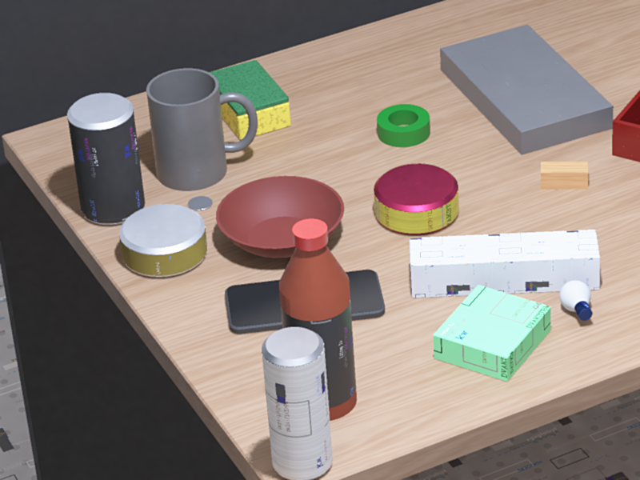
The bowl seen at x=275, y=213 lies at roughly 2.37 m from the camera.
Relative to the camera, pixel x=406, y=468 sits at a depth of 2.08 m.
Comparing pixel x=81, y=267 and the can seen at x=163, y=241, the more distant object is pixel x=81, y=267.
